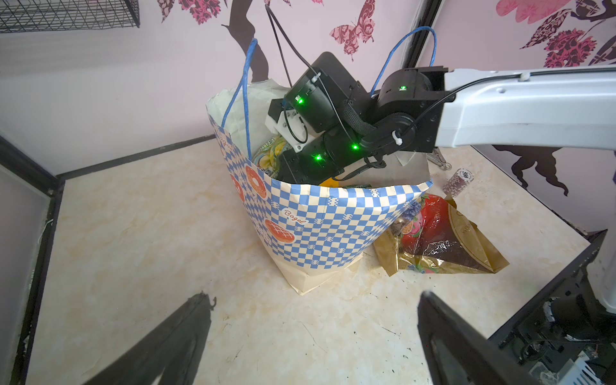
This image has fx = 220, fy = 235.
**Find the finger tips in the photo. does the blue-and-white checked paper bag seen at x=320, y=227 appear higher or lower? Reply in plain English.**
The blue-and-white checked paper bag seen at x=320, y=227 is higher in the photo.

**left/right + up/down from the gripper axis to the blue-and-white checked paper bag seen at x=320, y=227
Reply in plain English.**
Aligning the claw with the blue-and-white checked paper bag seen at x=320, y=227 in the gripper's own frame takes 1.3 cm to the right and 8.6 cm down.

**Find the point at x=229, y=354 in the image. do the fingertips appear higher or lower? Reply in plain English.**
In the image, the fingertips appear higher than the point at x=229, y=354.

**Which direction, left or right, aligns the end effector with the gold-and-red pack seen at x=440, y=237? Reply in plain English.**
In this image, the gold-and-red pack seen at x=440, y=237 sits on the gripper's right.

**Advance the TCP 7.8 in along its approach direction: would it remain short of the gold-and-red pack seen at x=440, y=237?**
yes

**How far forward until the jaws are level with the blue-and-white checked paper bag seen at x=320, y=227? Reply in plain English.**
In the gripper's forward direction, the gap from the tips to the blue-and-white checked paper bag seen at x=320, y=227 measures 16.6 cm.

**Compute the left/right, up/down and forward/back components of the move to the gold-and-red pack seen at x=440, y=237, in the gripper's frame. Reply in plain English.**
Using the gripper's own axes, the move from the fingertips to the gold-and-red pack seen at x=440, y=237 is 26.3 cm to the right, 19.9 cm down and 28.1 cm forward.

